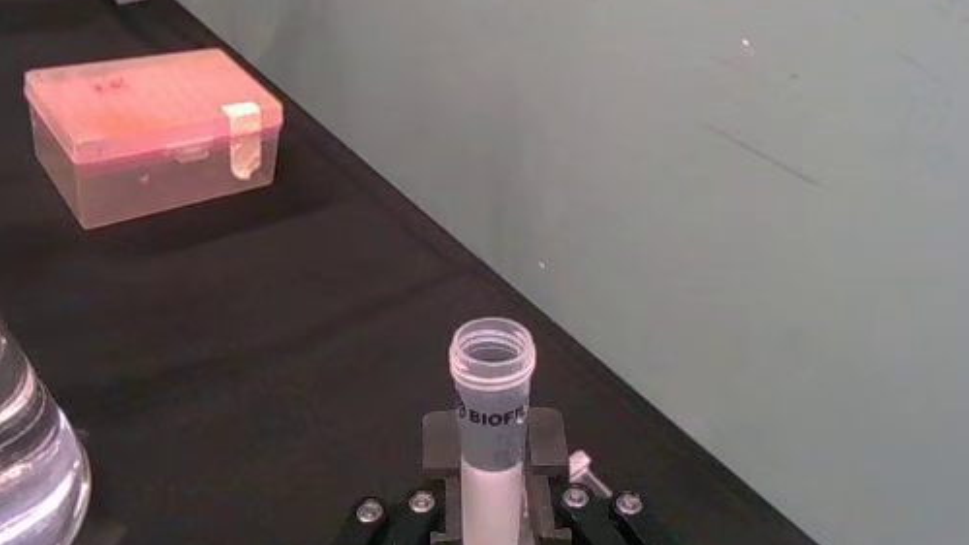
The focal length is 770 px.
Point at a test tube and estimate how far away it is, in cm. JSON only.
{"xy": [493, 348], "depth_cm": 14.9}
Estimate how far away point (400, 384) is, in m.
0.353
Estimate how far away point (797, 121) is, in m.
0.649
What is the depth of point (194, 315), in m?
0.363
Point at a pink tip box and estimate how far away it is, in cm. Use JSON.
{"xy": [154, 134], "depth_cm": 39.0}
